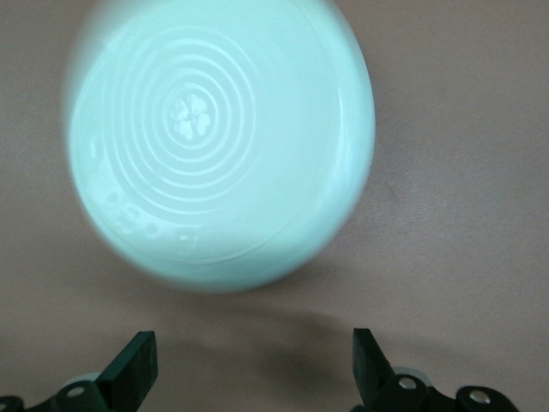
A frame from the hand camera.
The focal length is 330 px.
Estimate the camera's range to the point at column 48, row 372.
The z-distance from the camera to the point at column 48, row 372 is 20.5 cm.
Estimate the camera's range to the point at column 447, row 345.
The z-distance from the camera to the point at column 447, row 345 is 18.4 cm.
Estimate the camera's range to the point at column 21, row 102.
The z-distance from the camera to the point at column 21, row 102 is 22.3 cm.
